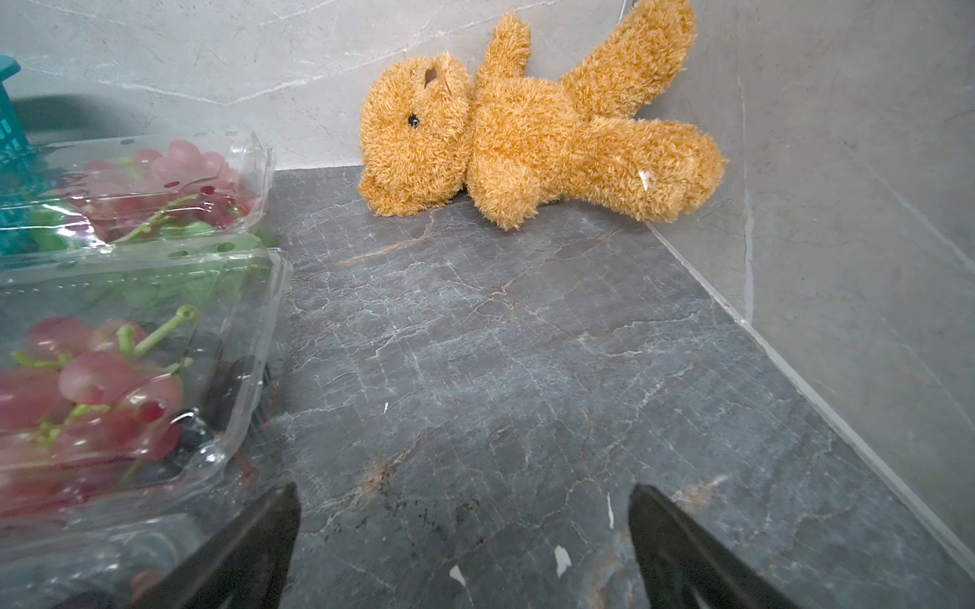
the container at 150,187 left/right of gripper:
Left
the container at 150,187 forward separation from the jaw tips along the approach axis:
0.16 meters
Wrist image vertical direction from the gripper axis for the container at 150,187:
Up
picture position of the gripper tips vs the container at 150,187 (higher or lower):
Lower
